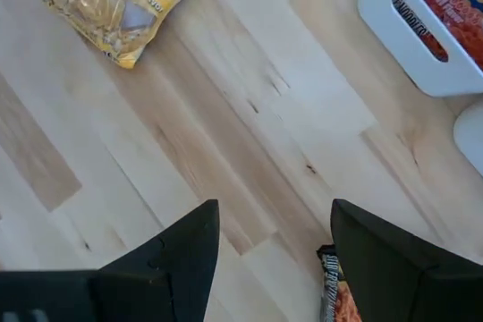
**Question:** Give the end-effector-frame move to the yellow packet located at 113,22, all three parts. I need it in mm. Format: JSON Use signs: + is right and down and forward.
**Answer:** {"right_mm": -128, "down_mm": -81, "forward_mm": 176}

